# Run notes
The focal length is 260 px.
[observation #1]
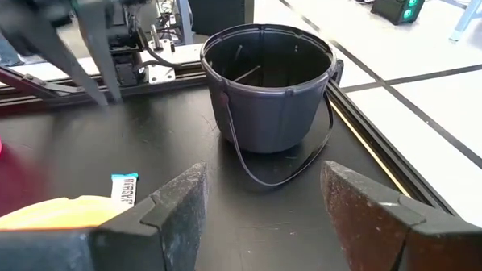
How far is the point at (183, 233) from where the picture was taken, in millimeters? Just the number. 75
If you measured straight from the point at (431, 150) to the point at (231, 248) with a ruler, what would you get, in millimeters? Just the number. 1678
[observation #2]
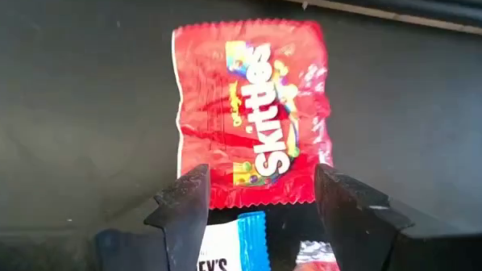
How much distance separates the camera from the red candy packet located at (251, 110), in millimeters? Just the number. 118
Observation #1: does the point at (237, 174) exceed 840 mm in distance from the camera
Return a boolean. False
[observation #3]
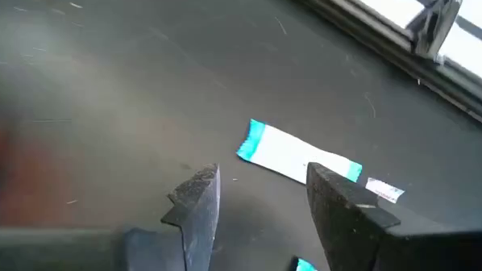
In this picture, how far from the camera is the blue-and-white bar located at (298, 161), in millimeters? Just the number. 211
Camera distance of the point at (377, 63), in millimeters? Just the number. 244
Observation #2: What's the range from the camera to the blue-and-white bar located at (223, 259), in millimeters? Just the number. 113
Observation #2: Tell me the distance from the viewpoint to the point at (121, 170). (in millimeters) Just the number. 120
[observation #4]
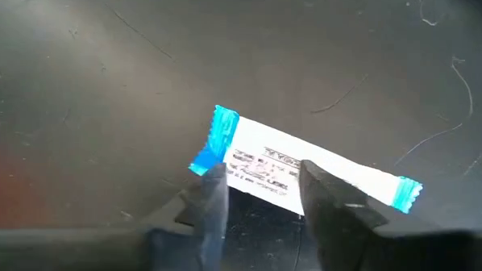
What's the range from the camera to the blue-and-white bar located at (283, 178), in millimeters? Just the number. 111
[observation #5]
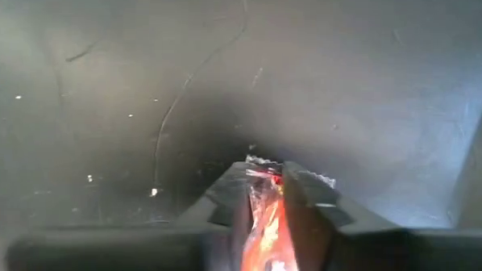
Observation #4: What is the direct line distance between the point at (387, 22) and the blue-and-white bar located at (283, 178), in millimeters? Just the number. 89
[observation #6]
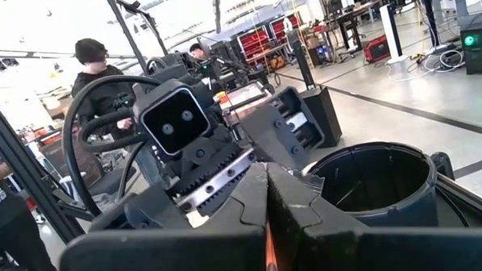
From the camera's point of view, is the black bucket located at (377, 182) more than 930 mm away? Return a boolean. False
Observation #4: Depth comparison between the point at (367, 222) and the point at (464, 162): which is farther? point at (464, 162)
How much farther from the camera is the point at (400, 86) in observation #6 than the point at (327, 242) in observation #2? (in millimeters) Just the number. 3237
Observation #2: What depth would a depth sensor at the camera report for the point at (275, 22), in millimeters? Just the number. 126
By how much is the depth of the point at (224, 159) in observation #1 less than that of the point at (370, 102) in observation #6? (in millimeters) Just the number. 2876
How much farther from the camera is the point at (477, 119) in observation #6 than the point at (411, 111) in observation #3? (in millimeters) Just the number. 1844
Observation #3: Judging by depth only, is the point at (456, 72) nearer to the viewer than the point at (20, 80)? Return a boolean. False
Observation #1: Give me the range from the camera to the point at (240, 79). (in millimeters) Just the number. 431
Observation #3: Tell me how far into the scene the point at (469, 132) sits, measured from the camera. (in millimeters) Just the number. 233
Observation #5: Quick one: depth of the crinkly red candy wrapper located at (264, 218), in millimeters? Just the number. 102
